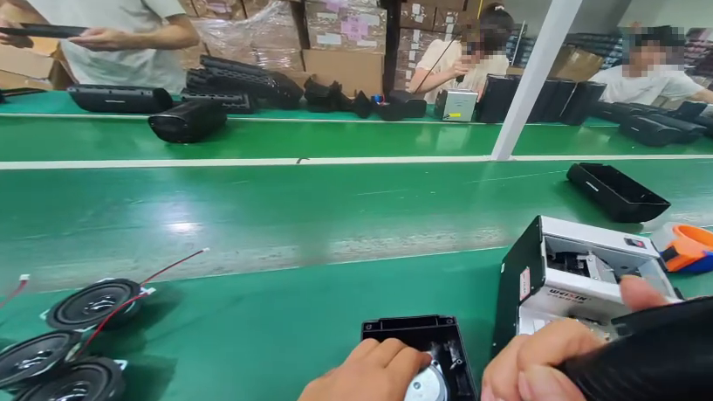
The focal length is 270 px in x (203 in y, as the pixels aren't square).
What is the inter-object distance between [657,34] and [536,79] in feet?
4.534

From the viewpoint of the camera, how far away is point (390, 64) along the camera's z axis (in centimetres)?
306.5

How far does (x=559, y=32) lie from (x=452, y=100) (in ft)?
1.624

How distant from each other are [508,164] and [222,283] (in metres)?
0.744

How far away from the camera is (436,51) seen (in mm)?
1183

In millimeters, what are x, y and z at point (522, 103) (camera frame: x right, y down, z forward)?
(409, -323, 618)

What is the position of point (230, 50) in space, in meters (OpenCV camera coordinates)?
(-1.114, -1.821, 2.831)

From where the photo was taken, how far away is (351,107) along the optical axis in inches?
43.73

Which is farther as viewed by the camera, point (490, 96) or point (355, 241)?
point (490, 96)

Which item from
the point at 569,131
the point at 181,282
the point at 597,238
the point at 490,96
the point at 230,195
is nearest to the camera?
the point at 597,238

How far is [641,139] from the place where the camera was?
90.9cm

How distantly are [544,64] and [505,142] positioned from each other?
24.5 cm

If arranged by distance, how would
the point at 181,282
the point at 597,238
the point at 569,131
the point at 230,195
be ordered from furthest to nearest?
the point at 569,131, the point at 230,195, the point at 181,282, the point at 597,238

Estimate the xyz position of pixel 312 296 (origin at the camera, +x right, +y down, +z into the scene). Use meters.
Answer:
(-0.052, 0.159, 0.359)

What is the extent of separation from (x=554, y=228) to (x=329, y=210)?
0.383m

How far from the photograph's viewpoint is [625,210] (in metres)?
0.483

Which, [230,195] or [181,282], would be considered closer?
[181,282]

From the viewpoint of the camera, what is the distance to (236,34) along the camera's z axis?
2.697m

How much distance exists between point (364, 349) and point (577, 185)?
0.671m

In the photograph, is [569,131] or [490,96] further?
[569,131]

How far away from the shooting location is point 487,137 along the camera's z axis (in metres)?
1.140

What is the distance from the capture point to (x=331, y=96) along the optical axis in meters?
1.122

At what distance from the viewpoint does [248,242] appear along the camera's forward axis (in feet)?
1.576
